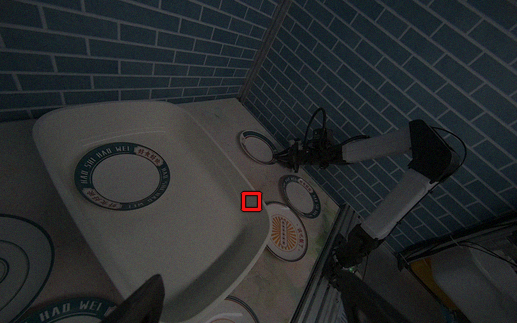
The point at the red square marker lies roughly 390 millimetres from the fingertips.
